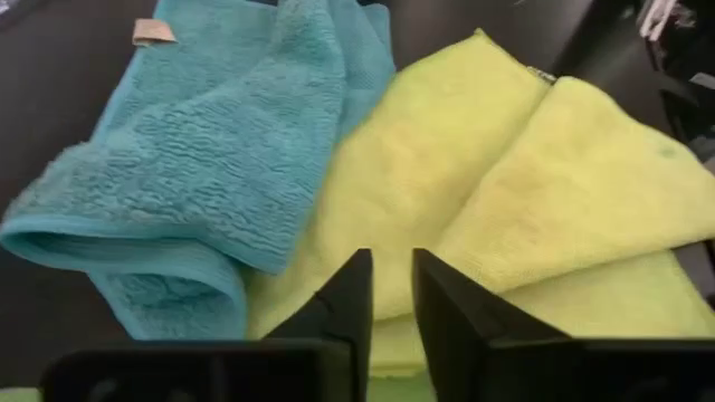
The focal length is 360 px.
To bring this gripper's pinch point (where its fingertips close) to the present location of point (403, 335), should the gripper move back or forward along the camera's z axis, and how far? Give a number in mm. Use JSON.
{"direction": "forward", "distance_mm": 36}

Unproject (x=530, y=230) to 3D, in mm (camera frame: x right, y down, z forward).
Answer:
(85, 13, 181)

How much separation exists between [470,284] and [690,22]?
57.2 centimetres

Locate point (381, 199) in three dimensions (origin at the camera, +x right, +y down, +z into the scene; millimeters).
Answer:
(11, -3, 189)

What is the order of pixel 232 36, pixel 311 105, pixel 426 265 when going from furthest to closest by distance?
pixel 232 36 > pixel 311 105 > pixel 426 265

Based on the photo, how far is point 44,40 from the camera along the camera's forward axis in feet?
0.702

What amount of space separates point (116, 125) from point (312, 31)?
0.387ft

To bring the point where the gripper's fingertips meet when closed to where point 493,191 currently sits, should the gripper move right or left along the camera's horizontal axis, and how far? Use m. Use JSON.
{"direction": "right", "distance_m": 0.059}

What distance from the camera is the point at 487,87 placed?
0.843 ft

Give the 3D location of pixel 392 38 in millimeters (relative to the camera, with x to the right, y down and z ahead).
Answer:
(25, -129, 278)

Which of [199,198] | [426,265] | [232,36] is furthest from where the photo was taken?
[232,36]

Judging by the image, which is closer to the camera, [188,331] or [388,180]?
[188,331]

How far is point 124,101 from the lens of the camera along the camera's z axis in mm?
197

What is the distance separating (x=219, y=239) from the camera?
131 millimetres

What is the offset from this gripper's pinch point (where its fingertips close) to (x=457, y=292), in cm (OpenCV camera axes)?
(1.0, -0.1, -3.3)

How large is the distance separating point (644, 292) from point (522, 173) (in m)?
0.083

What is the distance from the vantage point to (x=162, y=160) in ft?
0.429

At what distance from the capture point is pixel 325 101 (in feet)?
0.653

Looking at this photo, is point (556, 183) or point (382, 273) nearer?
point (382, 273)

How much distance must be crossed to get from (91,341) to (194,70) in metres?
0.157

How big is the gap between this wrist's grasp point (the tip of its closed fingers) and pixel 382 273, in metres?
0.051

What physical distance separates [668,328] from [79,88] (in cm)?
33.0

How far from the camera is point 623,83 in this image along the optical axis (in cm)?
30.2

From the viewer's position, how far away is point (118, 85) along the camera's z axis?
0.202 metres

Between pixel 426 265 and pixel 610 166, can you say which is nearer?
pixel 426 265

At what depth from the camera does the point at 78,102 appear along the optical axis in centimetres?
19.5

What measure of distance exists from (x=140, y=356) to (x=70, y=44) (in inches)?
10.38
